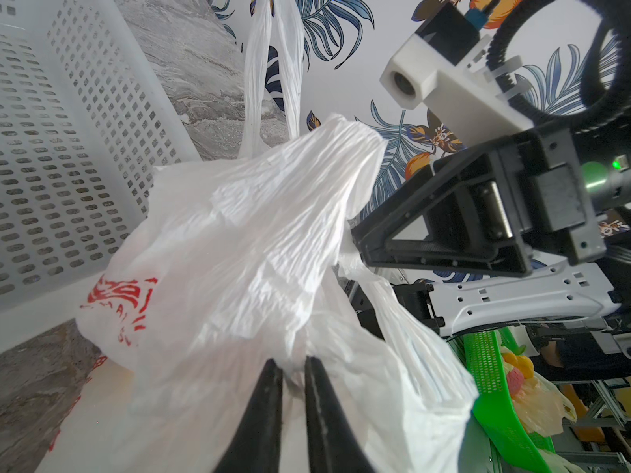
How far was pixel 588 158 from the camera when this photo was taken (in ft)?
0.48

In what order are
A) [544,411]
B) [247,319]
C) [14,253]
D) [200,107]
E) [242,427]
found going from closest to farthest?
[242,427]
[247,319]
[14,253]
[200,107]
[544,411]

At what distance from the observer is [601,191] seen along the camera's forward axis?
0.15 m

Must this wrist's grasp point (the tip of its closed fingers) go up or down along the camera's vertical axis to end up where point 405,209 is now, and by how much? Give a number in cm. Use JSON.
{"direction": "up", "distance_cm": 6.0}

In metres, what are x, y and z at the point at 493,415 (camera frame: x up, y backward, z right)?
(-0.392, -0.679, 0.416)

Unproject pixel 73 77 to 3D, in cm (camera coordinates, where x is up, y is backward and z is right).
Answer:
(16.7, -26.8, -27.1)

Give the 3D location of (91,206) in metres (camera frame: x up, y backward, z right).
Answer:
(0.029, -0.255, -0.232)

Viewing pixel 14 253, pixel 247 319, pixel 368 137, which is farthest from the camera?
pixel 14 253

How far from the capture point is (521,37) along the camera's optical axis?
1.575ft

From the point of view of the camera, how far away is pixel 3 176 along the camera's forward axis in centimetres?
20.9

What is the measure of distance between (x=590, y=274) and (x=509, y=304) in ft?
0.26

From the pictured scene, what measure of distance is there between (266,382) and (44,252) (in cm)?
26.5

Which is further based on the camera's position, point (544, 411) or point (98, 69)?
point (544, 411)

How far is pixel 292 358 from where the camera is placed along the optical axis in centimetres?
10.1

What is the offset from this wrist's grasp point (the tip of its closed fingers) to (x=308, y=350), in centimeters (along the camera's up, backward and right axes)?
(0.5, -0.7, 0.4)

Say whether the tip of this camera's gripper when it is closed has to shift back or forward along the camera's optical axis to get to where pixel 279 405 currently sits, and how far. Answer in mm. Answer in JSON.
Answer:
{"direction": "back", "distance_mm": 20}

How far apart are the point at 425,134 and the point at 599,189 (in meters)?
0.51

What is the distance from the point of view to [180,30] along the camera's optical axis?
1.570ft

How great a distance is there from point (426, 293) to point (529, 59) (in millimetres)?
447

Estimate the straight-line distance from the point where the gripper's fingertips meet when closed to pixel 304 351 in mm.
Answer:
8

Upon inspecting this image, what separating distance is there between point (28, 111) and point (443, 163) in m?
0.38

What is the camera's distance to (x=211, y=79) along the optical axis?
1.602 feet

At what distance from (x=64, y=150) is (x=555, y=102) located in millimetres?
755

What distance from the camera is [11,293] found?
190mm

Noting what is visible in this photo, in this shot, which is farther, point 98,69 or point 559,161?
point 98,69

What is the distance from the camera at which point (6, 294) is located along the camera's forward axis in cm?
18.9
